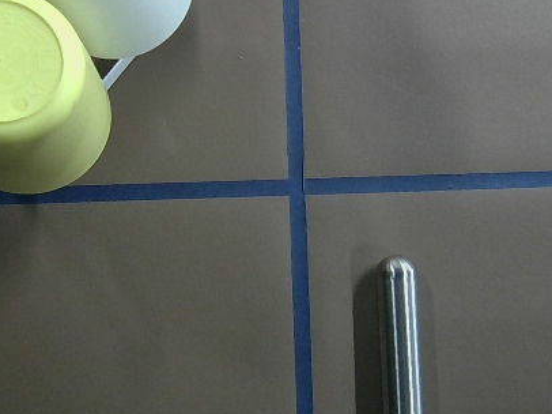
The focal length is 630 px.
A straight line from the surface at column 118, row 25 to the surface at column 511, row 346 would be 28.5 centimetres long.
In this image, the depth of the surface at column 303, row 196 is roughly 37.7 centimetres.
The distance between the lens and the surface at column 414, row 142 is 38.0 centimetres.
